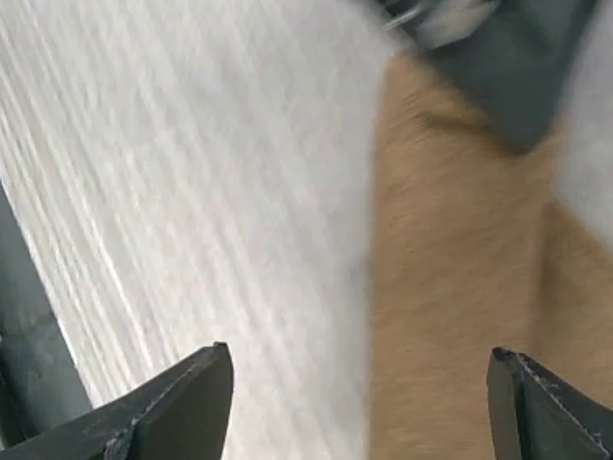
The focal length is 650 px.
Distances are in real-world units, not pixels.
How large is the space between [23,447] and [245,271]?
0.145 meters

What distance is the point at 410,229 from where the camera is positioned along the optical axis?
20.3cm

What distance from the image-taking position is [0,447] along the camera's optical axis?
0.258 m

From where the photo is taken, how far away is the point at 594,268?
0.668 ft

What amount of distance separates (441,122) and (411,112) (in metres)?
0.010

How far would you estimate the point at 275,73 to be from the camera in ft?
0.754

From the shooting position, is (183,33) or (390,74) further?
(183,33)

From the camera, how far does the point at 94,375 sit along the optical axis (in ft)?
0.815

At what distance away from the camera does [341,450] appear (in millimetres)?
226

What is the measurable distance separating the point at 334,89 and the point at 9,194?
0.130m

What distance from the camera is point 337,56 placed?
224mm

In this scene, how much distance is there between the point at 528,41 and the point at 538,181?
0.051 meters

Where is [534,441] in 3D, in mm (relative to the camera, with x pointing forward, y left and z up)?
(112, -42, -39)

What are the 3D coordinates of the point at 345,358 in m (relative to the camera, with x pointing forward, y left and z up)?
(0.225, -0.014, -0.046)

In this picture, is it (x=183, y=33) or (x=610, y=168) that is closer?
(x=610, y=168)

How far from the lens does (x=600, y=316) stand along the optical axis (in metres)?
0.203

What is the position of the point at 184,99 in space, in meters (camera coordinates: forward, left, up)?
(0.238, 0.042, 0.046)

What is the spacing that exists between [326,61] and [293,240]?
62 millimetres

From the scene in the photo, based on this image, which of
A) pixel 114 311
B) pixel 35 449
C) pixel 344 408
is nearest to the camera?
pixel 35 449

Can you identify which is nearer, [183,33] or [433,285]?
[433,285]

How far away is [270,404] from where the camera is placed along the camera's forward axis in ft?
0.761

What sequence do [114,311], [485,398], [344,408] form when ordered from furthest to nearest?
[114,311], [344,408], [485,398]
